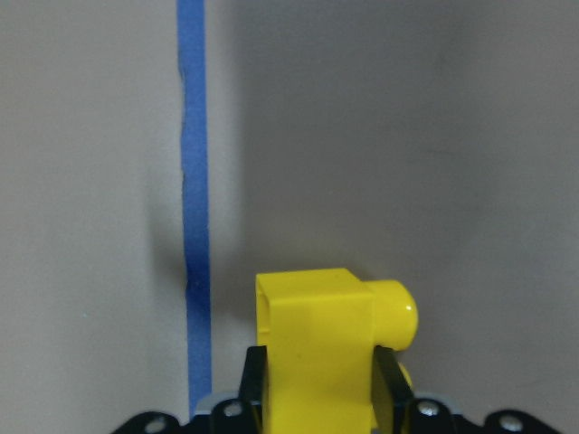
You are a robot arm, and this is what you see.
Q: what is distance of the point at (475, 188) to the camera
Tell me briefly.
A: Its depth is about 171 millimeters.
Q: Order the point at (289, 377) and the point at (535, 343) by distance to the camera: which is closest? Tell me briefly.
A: Should be the point at (289, 377).
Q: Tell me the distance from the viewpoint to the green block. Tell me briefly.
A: I'd need a view that shows the green block, and this one doesn't.
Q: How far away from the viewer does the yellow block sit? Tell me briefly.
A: I'd say 144 millimeters.
